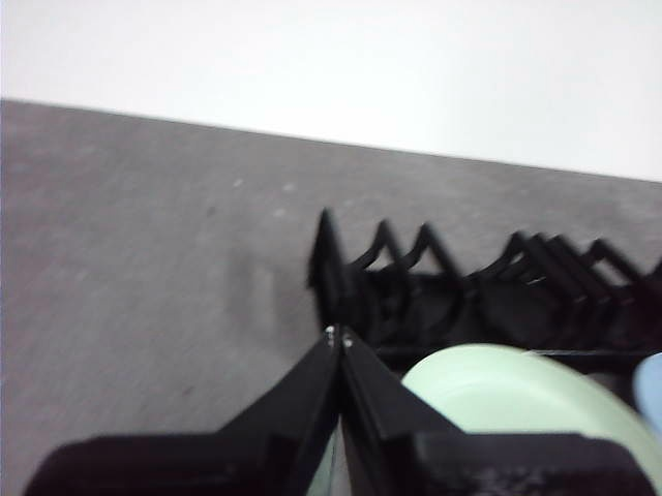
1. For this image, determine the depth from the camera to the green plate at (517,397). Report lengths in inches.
14.4 in from the camera.
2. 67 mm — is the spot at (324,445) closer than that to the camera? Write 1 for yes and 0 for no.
0
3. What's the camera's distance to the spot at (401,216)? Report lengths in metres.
0.596 m from the camera.
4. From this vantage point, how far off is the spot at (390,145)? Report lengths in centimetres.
That's 81.2 cm.
